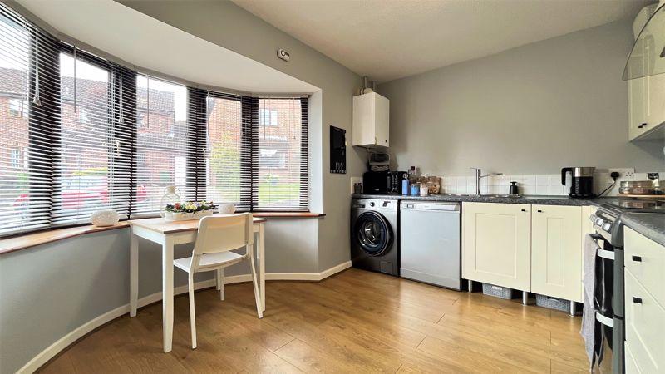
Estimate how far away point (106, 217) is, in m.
1.970
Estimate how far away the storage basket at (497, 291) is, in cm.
242.4
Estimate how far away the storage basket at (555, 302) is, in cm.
218.9
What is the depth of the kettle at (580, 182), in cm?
227.3
